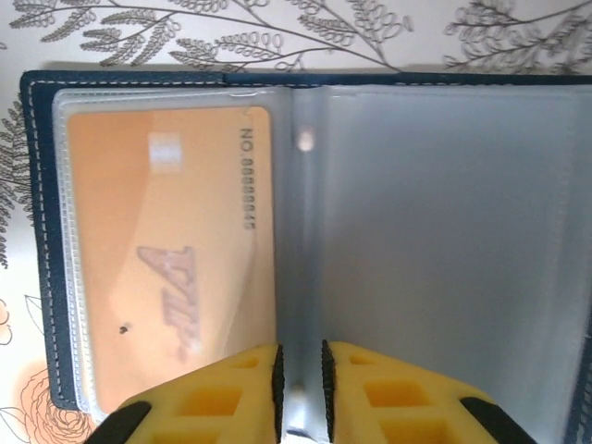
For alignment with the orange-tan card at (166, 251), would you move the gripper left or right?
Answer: left
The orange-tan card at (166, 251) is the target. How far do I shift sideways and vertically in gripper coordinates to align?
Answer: left: 36 mm and up: 24 mm
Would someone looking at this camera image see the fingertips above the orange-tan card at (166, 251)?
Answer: no
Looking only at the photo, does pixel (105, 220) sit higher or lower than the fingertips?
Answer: higher
